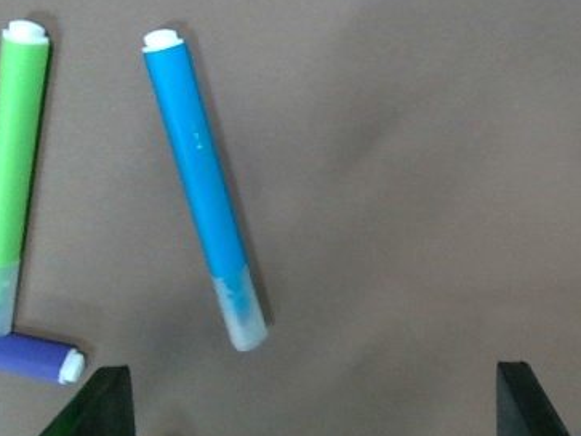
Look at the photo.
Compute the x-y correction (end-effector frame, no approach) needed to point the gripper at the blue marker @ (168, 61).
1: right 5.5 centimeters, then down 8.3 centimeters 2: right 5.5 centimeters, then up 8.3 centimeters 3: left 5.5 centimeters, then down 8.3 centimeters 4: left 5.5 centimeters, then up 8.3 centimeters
4
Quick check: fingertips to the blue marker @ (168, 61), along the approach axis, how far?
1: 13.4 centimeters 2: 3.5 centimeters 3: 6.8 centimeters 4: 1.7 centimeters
3
